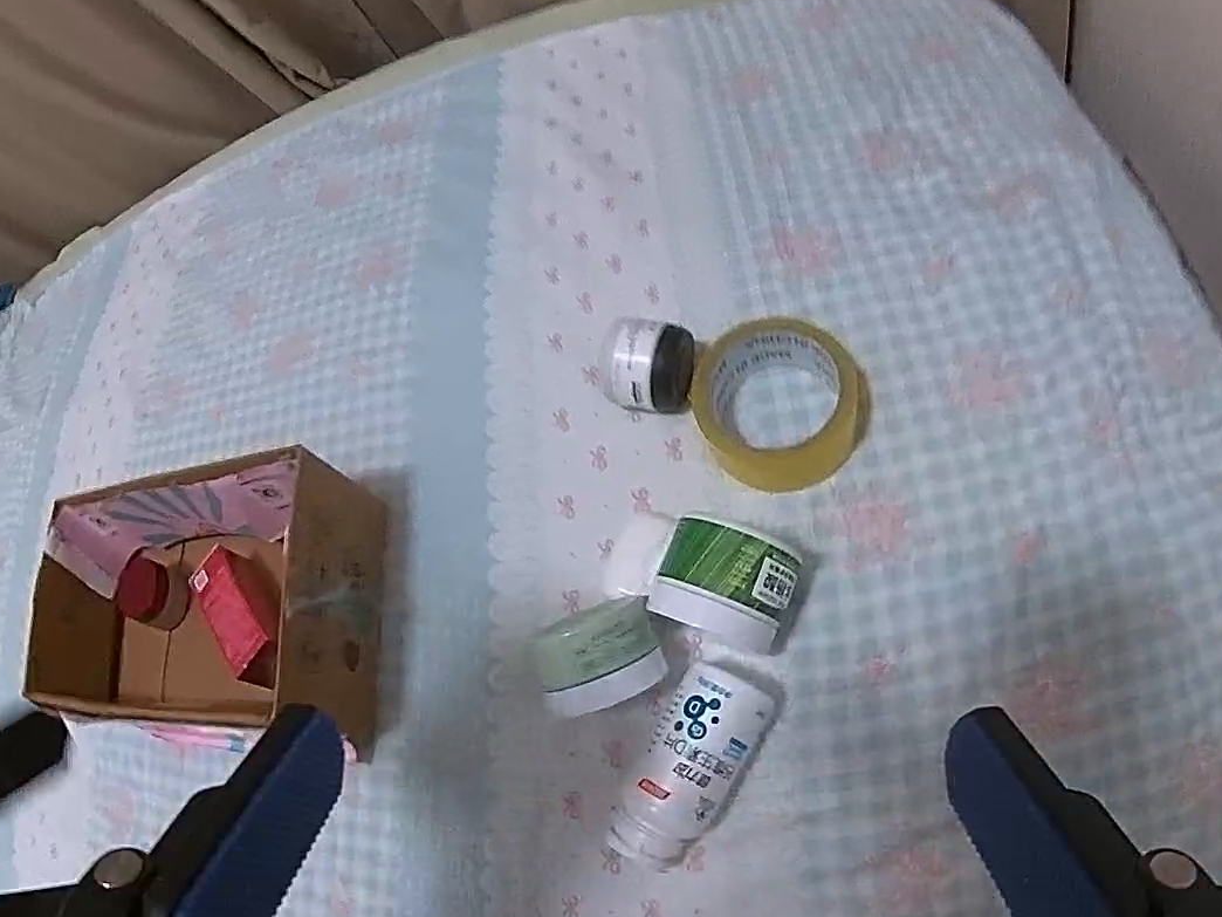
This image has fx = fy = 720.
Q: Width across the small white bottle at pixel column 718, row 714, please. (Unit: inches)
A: 1.9
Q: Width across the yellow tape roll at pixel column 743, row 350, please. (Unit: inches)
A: 3.9
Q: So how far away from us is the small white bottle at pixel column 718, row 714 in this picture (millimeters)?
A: 345
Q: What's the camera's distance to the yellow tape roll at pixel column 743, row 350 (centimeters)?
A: 42.7
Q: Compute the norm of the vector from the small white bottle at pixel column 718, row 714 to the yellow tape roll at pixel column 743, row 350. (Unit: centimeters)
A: 21.5
